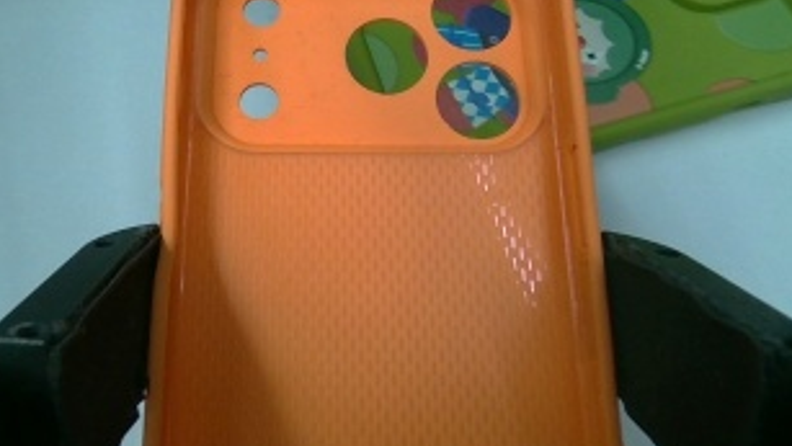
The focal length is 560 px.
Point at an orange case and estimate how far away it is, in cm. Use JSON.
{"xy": [383, 390], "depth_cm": 8.6}
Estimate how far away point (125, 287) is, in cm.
7.2
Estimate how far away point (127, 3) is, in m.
0.213
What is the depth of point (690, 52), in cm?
18.2
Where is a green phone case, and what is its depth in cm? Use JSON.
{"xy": [705, 29], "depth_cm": 18.5}
